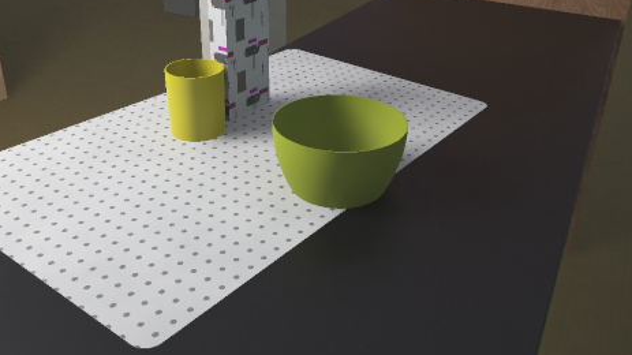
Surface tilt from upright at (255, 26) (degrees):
0
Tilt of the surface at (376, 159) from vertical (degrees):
4
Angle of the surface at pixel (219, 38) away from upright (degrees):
0
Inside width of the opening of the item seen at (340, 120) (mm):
148
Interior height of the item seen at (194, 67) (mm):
85
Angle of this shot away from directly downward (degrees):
60
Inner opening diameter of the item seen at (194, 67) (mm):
70
